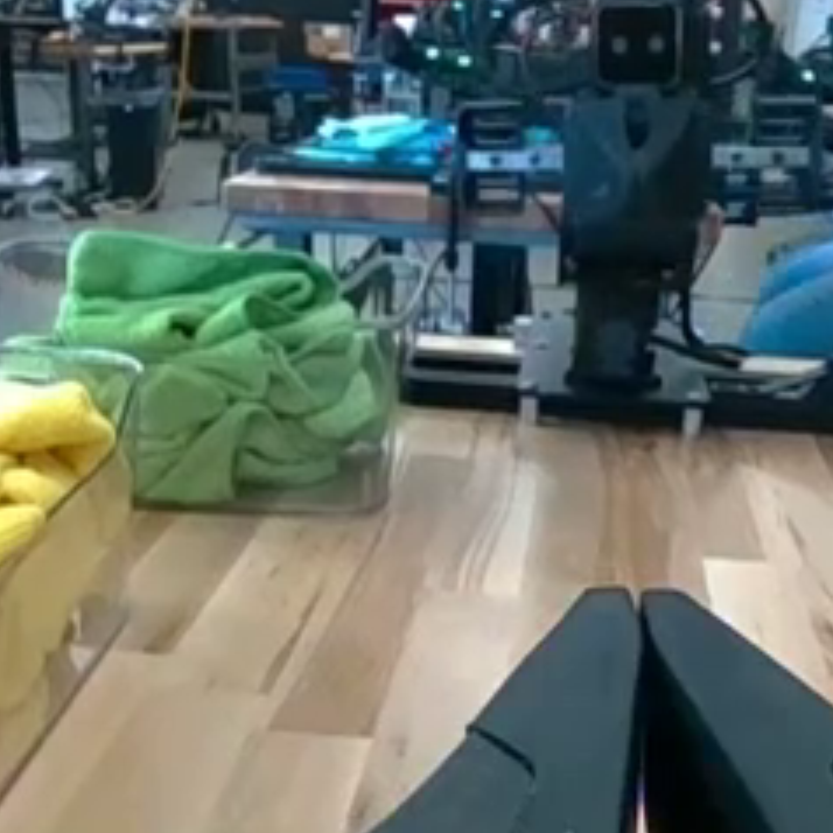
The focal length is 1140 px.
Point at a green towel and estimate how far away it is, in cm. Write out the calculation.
Pixel: (267, 390)
Opposite edges: (222, 250), (222, 502)
Span in pixels = 502 - 250 = 252 px
Real span ≈ 13.4 cm
Distance from the camera = focal length × real span / span in pixels = 1140 × 13.4 / 252 = 60.6 cm
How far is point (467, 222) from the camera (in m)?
1.82
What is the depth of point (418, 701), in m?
0.44
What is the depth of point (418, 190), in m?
1.83
